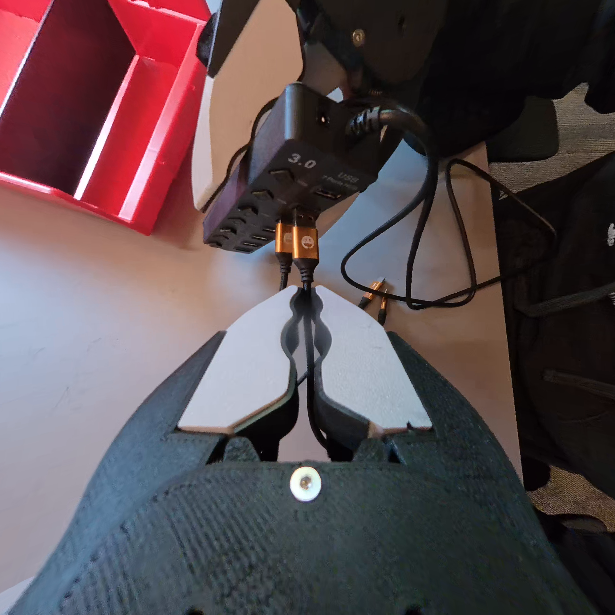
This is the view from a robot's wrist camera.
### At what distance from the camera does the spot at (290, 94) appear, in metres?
Roughly 0.091 metres.

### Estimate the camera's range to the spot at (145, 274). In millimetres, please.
I'd say 268 millimetres.

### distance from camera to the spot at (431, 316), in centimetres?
26.9 centimetres.

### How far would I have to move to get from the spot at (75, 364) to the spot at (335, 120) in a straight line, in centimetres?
Around 31.9 centimetres, point to point.

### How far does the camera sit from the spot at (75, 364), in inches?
It's 10.2 inches away.

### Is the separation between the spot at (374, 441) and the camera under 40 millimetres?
no

